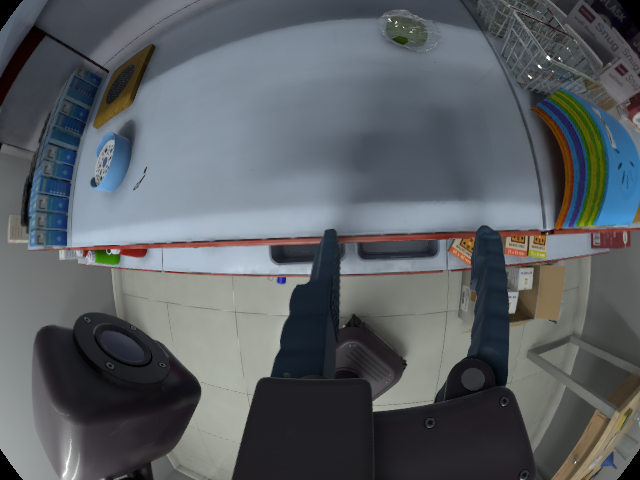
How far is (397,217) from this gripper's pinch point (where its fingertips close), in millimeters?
66

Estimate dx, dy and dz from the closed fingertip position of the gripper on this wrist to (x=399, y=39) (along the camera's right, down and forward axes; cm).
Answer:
(8.4, -26.0, -0.2)

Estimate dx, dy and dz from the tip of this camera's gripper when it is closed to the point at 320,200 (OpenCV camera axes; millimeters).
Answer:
(-16, -45, 25)

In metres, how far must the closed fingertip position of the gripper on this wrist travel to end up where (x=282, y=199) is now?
0.080

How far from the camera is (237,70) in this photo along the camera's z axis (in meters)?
0.251

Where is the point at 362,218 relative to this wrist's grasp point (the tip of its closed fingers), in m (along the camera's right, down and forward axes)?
(0.025, -0.026, 0.018)

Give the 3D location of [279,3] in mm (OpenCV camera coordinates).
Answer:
(-71, -417, 247)

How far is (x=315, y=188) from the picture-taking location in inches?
9.02

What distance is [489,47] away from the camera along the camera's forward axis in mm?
192

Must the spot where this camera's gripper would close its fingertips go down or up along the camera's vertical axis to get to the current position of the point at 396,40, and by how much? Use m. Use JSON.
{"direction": "up", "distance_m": 0.262}

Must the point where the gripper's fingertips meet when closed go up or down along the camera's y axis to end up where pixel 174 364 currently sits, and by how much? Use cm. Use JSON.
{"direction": "down", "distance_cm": 4.6}

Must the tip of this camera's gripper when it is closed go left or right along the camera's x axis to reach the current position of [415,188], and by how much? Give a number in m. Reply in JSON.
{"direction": "right", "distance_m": 0.079}

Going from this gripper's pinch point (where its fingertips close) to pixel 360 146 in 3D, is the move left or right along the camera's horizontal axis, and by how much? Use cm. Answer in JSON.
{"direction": "right", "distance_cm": 2.5}

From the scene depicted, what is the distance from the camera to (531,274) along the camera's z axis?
84.8 centimetres

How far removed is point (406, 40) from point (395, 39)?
1.5 cm

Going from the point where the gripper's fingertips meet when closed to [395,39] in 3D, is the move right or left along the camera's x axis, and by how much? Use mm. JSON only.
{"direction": "right", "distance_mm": 80}

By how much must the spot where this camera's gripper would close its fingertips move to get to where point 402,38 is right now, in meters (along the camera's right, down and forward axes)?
(0.087, -0.259, -0.005)

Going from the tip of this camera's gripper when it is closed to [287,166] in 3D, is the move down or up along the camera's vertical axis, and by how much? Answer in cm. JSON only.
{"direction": "up", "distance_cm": 8.3}
